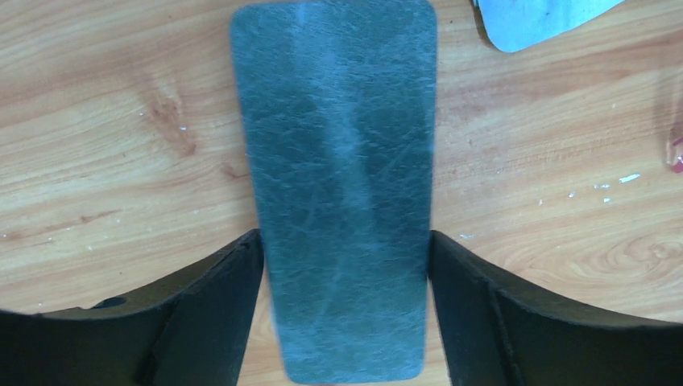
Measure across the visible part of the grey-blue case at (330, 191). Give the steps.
True size ≈ 6.4 cm
Endpoints: (254, 191), (432, 191)
Size in pixels = 432 - 254 = 178 px
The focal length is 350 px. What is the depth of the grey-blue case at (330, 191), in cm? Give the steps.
Depth = focal length * true size / size in pixels = 350 * 6.4 / 178 = 12.6 cm
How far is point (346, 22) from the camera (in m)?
0.104
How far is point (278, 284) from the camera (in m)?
0.139
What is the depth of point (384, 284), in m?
0.140
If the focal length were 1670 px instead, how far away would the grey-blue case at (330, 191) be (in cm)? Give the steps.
Depth = focal length * true size / size in pixels = 1670 * 6.4 / 178 = 60.0 cm
